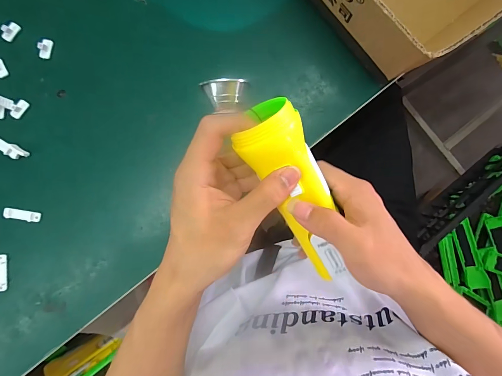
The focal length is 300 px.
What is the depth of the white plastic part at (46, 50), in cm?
32.0
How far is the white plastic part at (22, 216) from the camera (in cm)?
31.3
